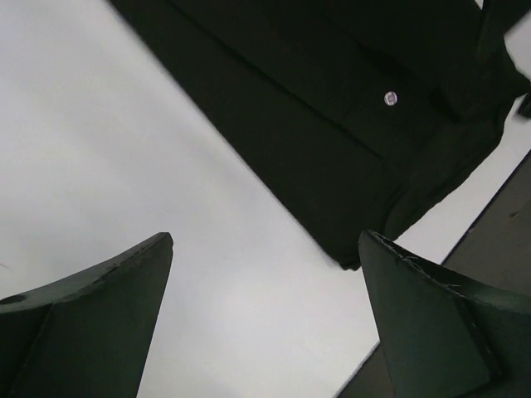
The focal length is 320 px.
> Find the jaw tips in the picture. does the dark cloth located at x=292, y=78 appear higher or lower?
Higher.
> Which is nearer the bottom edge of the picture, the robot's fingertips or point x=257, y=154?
The robot's fingertips.
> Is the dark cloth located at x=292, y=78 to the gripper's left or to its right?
Right.
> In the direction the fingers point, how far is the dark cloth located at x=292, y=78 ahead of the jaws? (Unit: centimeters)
16.7 centimetres.
